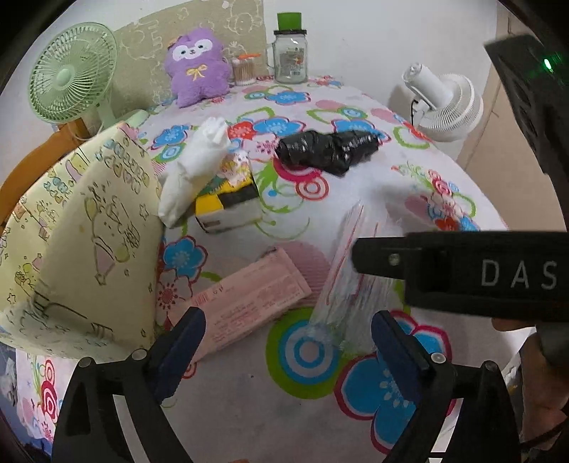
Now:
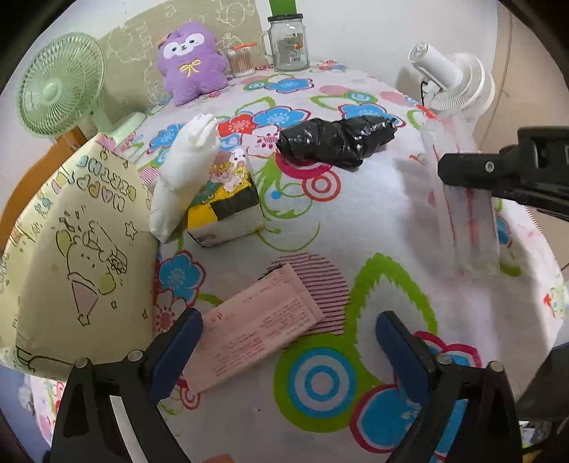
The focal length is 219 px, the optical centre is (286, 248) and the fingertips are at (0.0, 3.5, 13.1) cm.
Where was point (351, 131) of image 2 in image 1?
[341, 143]
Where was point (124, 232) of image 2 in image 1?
[139, 212]
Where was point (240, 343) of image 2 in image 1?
[238, 312]
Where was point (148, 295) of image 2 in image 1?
[153, 271]
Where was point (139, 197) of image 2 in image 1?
[151, 184]
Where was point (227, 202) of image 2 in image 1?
[232, 195]
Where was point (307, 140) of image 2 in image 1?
[302, 148]
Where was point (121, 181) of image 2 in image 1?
[138, 167]
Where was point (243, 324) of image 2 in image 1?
[241, 296]
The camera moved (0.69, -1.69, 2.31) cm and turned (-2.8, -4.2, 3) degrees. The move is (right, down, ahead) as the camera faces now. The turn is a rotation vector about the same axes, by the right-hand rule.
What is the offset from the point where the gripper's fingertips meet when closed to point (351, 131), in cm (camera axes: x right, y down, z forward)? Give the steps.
Same point in image 1: (341, 143)
Lens distortion: too large to triangulate
Depth ≈ 15.9 cm
Right of the camera ≈ 5.4 cm
Down from the camera ≈ -9.8 cm
Offset = (right, down, depth) − fingertips = (5.4, -9.8, 15.9) − (0.0, 3.5, 13.1) = (5.4, -13.3, 2.8) cm
Between the fingers? no
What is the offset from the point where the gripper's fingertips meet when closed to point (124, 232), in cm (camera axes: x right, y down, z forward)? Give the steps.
Same point in image 1: (139, 212)
Lens distortion: too large to triangulate
Depth ≈ 11.5 cm
Right of the camera ≈ -10.7 cm
Down from the camera ≈ -1.1 cm
Offset = (right, down, depth) − fingertips = (-10.7, -1.1, 11.5) − (0.0, 3.5, 13.1) = (-10.7, -4.6, -1.6) cm
Between the fingers? no
